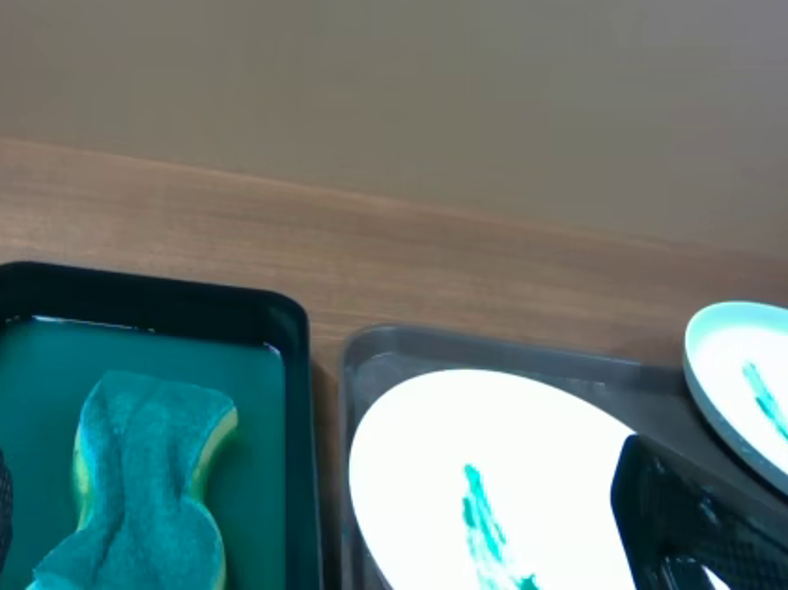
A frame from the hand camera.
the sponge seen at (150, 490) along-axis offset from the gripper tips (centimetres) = 10.9
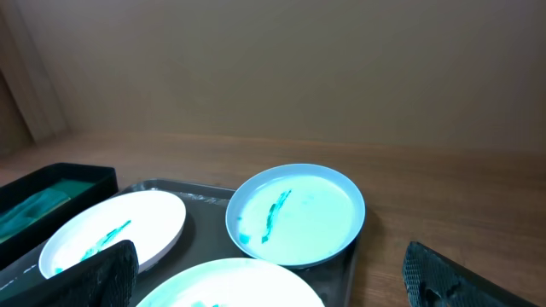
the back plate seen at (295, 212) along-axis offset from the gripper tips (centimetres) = 24.3
